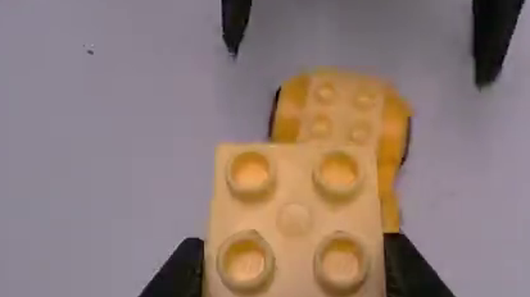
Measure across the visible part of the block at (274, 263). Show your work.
Actual span ≈ 3.0 cm
Opposite edges: (205, 263), (384, 263)
Apparent span = 384 - 205 = 179 px
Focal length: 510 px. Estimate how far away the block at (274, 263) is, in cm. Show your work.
Distance from the camera = focal length · actual span / apparent span = 510 · 3.0 / 179 = 8.5 cm
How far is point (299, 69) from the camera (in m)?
0.262
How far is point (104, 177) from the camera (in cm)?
22.8
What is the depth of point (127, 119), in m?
0.245
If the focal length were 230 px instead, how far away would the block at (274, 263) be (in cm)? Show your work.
Distance from the camera = focal length · actual span / apparent span = 230 · 3.0 / 179 = 3.9 cm
